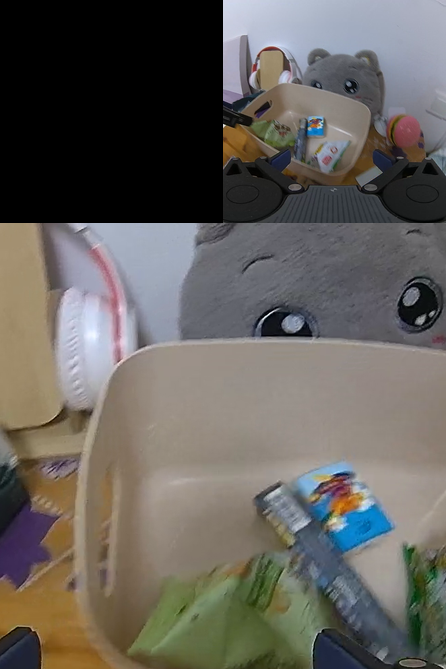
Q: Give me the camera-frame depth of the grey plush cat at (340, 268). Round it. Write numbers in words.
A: Thirty-two centimetres
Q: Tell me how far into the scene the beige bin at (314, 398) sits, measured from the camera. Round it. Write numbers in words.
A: Thirty-four centimetres
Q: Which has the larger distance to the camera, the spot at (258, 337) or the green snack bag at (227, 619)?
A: The spot at (258, 337)
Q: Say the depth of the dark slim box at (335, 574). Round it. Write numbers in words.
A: Thirty-one centimetres
